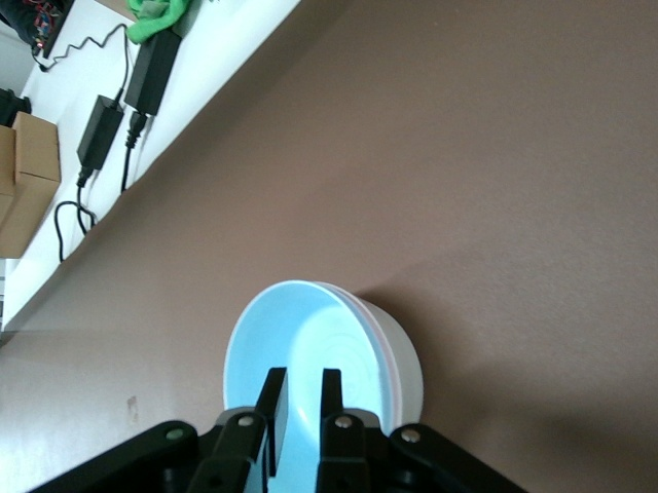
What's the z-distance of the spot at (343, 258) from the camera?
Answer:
~27.9 cm
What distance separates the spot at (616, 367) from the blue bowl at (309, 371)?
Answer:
~16.8 cm
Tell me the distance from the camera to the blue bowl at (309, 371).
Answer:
~26.3 cm
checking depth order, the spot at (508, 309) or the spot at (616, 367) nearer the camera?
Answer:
the spot at (616, 367)
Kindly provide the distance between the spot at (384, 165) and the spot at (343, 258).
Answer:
~6.9 cm
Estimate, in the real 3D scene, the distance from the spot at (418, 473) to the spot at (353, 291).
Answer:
~17.2 cm
